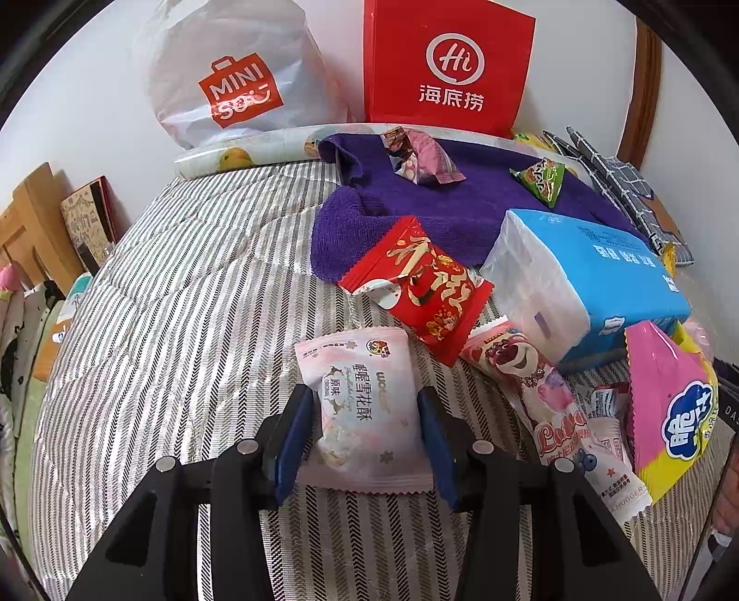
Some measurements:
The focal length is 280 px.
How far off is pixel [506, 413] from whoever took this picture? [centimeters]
Looks like 12 centimeters.
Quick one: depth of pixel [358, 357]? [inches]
It's about 5 inches away.
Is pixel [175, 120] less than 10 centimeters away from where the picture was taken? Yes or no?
No
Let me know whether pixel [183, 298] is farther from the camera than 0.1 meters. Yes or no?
Yes
